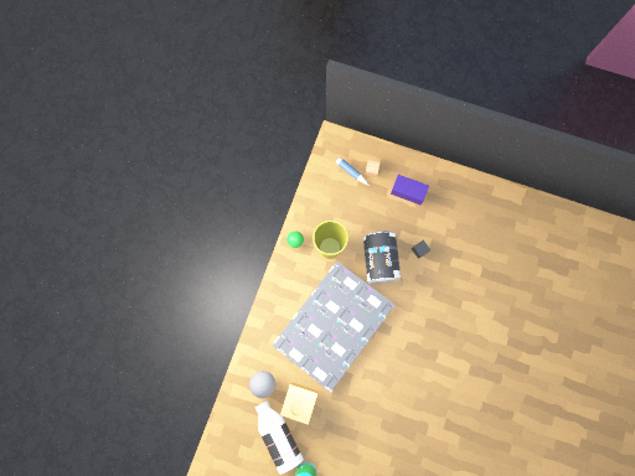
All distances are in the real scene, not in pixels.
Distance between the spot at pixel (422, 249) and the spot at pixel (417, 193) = 13 centimetres
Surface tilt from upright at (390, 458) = 90°
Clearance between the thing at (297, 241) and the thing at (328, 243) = 3 centimetres
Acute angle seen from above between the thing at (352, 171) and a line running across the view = 42°
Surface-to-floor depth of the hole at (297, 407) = 1 centimetre
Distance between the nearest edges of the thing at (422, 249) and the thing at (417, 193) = 9 centimetres
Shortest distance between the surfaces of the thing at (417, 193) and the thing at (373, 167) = 5 centimetres
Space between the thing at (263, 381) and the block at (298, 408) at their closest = 3 centimetres
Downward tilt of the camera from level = 78°
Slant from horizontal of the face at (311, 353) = 0°
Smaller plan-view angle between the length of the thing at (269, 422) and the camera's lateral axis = 62°
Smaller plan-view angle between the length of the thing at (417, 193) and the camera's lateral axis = 22°
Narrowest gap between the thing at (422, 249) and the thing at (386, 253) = 4 centimetres
